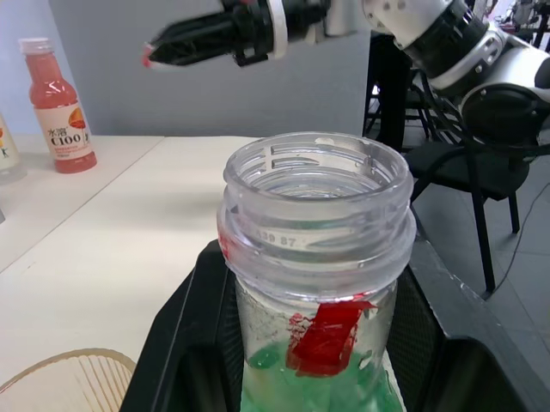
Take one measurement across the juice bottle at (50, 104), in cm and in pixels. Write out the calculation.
Actual span ≈ 6.1 cm
Edge pixels: (35, 110), (76, 96)
Span in the image = √((76 - 35)² + (110 - 96)²) = 43 px
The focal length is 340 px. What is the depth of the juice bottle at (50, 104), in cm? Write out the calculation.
Distance from the camera = focal length · actual span / span in the image = 340 · 6.1 / 43 = 48.2 cm
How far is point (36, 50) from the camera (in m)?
0.469
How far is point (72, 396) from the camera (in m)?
0.150
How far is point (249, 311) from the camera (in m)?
0.066
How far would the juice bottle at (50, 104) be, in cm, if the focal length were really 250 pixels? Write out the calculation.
Distance from the camera = focal length · actual span / span in the image = 250 · 6.1 / 43 = 35.5 cm
